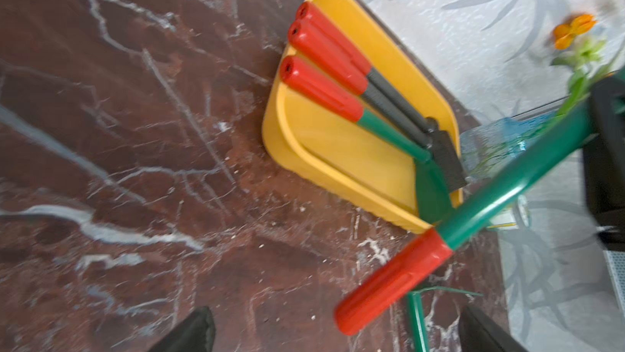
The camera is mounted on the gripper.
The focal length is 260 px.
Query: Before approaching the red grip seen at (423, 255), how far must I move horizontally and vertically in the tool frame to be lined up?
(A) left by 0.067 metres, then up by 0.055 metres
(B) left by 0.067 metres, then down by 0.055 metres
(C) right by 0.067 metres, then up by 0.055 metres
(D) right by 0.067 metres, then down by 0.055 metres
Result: D
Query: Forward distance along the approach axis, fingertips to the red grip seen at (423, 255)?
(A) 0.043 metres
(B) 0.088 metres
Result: B
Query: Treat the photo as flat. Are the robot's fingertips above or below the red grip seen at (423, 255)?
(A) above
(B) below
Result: B
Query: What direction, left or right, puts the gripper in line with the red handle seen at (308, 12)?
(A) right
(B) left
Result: B
